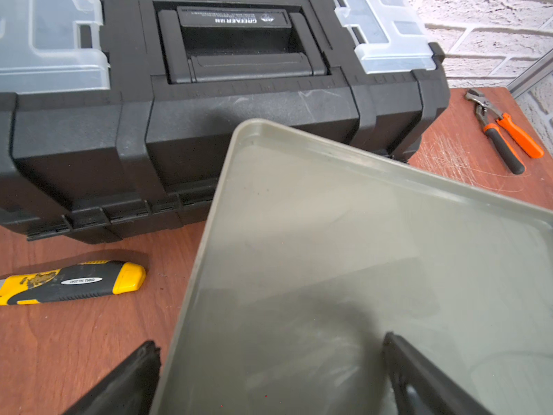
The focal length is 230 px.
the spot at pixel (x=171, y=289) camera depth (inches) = 10.7
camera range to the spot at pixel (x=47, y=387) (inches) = 8.7
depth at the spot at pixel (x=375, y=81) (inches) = 7.8
